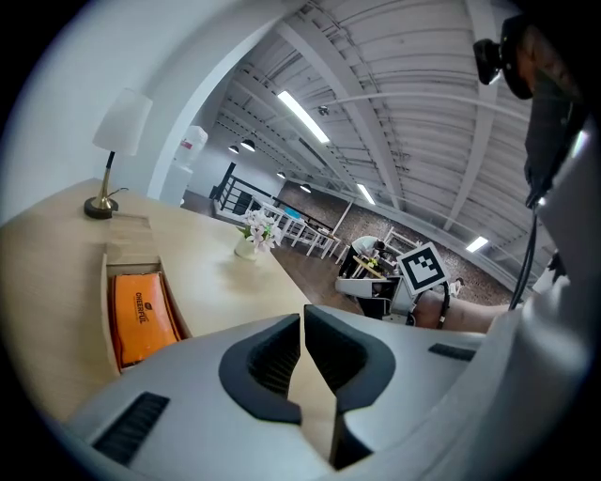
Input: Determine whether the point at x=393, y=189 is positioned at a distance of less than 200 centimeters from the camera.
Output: No
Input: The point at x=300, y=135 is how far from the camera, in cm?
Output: 297.4 centimeters
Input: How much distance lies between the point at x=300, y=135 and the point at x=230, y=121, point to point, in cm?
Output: 302.0 centimeters
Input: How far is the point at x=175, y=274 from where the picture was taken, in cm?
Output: 28.1 centimeters
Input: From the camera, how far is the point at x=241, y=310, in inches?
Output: 12.7 inches
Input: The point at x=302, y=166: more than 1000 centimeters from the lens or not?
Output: No
